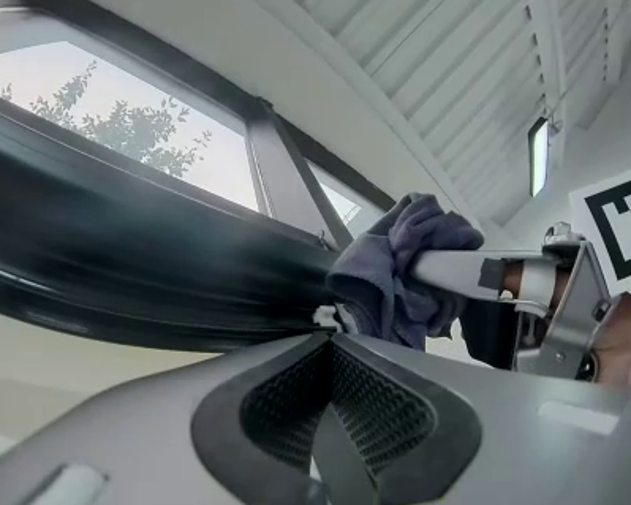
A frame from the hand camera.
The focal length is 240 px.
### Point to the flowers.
I can't see the flowers here.

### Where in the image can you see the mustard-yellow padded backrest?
I can't see the mustard-yellow padded backrest here.

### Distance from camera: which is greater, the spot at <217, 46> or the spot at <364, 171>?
the spot at <364, 171>

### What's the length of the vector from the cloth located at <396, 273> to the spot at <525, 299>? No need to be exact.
approximately 0.09m

